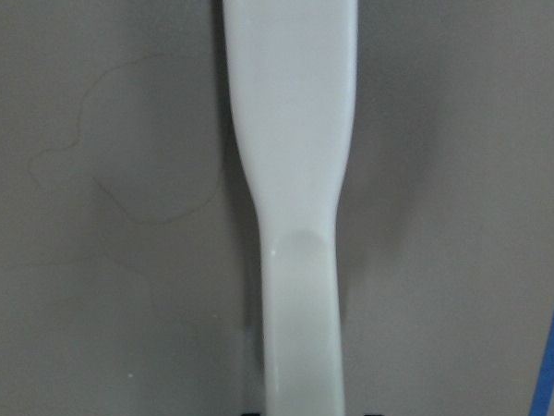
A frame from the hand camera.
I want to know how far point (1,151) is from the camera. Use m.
0.174 m.

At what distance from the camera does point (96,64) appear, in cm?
17.0 cm.

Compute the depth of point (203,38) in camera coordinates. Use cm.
17.1 cm.

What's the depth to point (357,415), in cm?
21.2 cm.

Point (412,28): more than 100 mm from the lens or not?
Yep.

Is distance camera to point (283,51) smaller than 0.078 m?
Nope.

